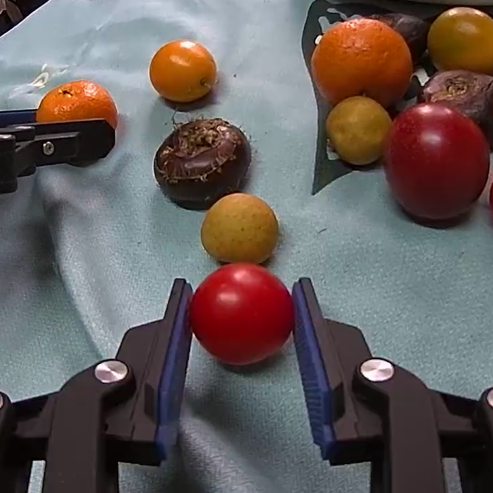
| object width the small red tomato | 1.1 inches |
